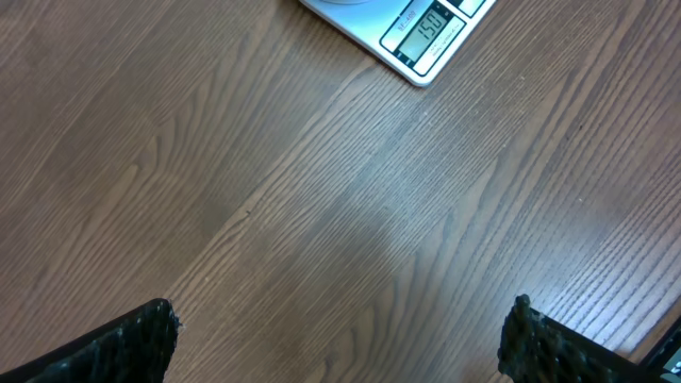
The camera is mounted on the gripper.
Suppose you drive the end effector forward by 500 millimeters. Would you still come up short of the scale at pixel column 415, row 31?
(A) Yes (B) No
B
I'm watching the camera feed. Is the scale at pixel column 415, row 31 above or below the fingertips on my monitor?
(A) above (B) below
A
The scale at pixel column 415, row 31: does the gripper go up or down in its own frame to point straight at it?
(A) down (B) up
B
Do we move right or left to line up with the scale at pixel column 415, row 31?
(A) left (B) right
B
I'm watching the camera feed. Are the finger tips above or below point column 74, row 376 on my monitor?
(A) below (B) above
B
